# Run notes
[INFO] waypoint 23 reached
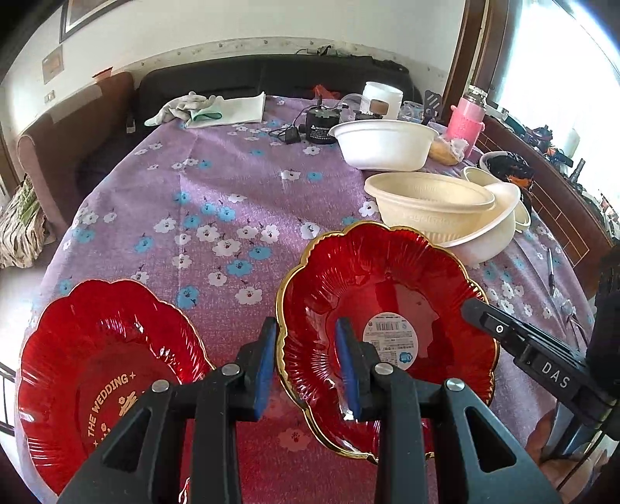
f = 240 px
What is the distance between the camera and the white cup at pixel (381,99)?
about 38.1 cm
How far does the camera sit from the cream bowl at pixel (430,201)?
about 17.1 cm
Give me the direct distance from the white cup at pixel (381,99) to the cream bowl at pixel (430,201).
about 35.0 cm
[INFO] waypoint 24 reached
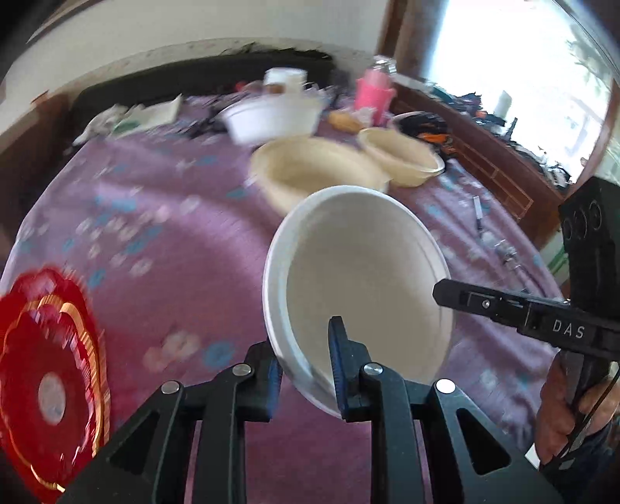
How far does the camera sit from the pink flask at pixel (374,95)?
about 44.5 cm
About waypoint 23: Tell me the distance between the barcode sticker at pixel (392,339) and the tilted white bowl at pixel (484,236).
about 12.2 cm
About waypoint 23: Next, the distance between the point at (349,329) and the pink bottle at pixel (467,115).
about 56.7 cm
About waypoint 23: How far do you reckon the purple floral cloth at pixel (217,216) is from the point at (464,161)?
about 53.6 cm
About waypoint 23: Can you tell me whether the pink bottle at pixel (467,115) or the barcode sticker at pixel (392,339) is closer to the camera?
the barcode sticker
